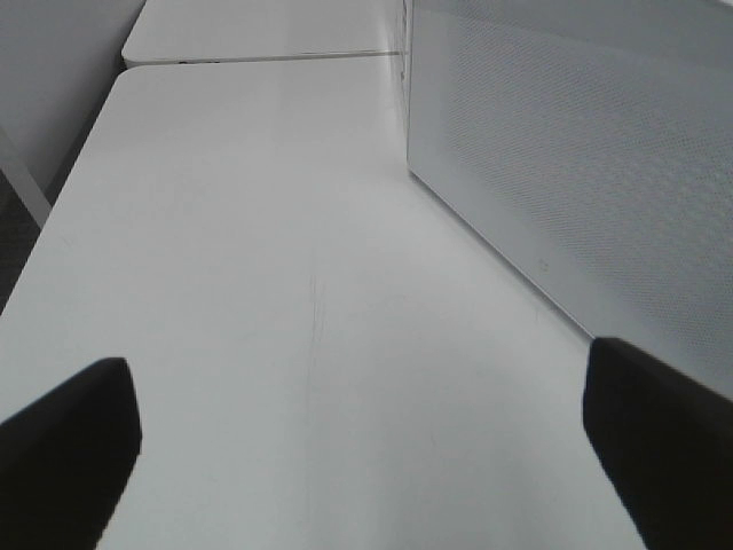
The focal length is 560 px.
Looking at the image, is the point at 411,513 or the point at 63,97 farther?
the point at 63,97

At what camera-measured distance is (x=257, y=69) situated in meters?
0.69

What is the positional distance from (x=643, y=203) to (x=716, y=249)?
4.5 cm

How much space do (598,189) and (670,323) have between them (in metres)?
0.09

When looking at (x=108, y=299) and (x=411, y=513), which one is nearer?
(x=411, y=513)

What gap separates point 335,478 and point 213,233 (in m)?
0.25

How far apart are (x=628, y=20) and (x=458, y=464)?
0.27 meters

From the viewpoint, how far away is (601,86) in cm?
31.4

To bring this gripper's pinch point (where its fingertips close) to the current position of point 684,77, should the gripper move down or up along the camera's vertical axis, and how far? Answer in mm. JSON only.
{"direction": "up", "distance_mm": 113}

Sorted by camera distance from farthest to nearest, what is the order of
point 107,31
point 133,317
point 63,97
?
1. point 107,31
2. point 63,97
3. point 133,317

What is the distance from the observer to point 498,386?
398 mm

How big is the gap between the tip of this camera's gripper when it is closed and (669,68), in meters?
0.24

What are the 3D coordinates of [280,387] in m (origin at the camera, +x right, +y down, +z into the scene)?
(-0.061, 0.099, 0.406)

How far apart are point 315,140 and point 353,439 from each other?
0.33 m

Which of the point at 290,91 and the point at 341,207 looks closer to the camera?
the point at 341,207

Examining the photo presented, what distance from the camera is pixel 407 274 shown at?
469 millimetres

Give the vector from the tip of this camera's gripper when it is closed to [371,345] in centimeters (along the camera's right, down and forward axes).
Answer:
(0.6, 4.0, 30.4)

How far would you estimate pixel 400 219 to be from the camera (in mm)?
511

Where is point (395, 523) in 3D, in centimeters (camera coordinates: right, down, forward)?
(1.9, 16.4, 34.1)

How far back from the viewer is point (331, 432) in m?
0.38

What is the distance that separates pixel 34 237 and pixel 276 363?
0.35 m

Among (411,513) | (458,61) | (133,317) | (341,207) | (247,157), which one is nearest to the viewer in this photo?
(411,513)

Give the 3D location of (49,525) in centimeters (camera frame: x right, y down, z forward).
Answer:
(-5.0, 4.3, 9.0)

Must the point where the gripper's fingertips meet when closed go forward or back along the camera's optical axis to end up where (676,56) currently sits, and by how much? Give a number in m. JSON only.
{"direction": "forward", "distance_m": 0.149}

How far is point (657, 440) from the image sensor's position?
0.10 meters

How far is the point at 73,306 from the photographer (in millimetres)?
465

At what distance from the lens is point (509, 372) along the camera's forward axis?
0.40 m
